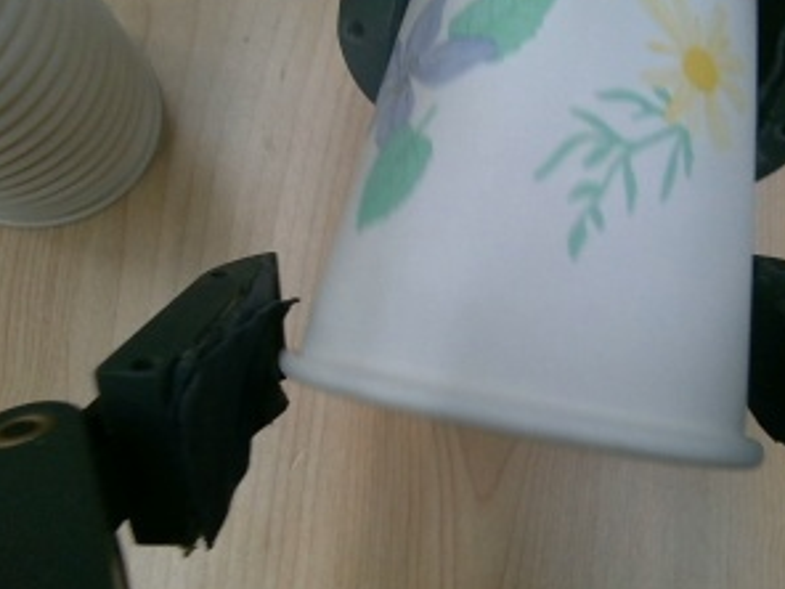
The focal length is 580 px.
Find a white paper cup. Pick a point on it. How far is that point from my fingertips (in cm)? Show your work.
Where the fingertips would meet: at (499, 317), depth ≈ 11.4 cm
White paper cup: at (534, 293), depth ≈ 6.3 cm
Ahead = object depth − fingertip depth = 6.3 − 11.4 = -5.1 cm
Right of the fingertips ≈ 0.0 cm
Down from the fingertips ≈ -0.6 cm
Total distance = √(ahead² + right² + down²) = √((-5.1)² + 0.0² + (-0.6)²) = 5.1 cm
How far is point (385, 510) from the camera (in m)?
0.172
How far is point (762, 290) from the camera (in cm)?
8.3
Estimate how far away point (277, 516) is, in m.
0.169
